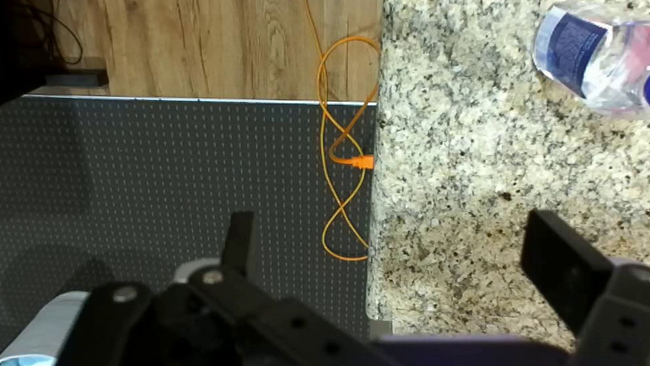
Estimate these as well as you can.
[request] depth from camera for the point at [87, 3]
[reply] 1.311 metres
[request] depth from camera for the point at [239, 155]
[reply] 1.466 metres
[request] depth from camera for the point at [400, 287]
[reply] 0.579 metres
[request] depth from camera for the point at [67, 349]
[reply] 0.088 metres
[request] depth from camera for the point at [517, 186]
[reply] 0.513 metres
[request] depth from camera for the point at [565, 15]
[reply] 0.391 metres
